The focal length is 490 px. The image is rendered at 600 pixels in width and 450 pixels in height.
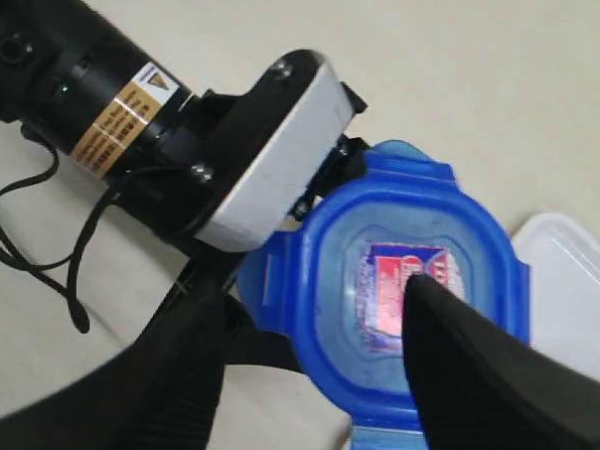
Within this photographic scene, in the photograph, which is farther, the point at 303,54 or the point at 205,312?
the point at 303,54

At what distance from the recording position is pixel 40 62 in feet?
0.537

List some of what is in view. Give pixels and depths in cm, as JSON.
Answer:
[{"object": "blue lid", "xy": [325, 310], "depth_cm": 16.9}]

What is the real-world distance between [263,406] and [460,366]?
269mm

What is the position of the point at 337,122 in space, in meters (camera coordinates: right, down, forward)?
(0.013, -0.034, 0.163)

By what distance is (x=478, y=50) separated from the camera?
16.20 inches

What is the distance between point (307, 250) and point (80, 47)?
10.4cm

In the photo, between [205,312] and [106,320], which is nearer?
[205,312]

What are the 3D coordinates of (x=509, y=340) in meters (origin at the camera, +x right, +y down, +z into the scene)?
(0.036, 0.020, 0.086)

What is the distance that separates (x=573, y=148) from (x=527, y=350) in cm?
38.9

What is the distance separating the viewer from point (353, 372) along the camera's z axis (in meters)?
0.167

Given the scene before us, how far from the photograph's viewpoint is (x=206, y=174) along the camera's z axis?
0.153m

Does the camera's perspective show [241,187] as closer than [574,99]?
Yes

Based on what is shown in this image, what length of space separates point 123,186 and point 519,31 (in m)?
0.385

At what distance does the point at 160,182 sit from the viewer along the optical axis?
0.167 metres

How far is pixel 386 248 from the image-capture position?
177mm

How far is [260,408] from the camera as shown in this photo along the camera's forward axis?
0.331 m

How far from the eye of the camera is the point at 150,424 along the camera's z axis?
0.068m
